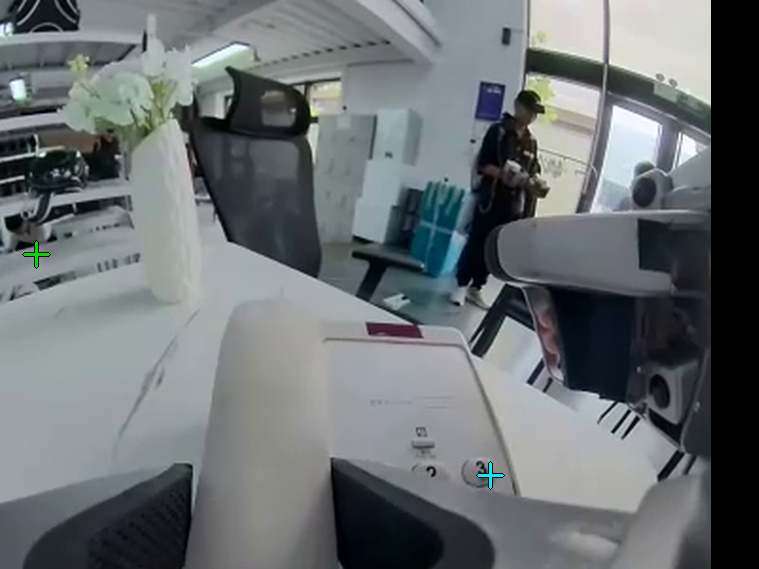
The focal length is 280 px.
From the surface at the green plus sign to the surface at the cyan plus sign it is 223 centimetres.
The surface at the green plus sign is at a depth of 106 centimetres.
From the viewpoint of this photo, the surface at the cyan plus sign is 13 centimetres away.
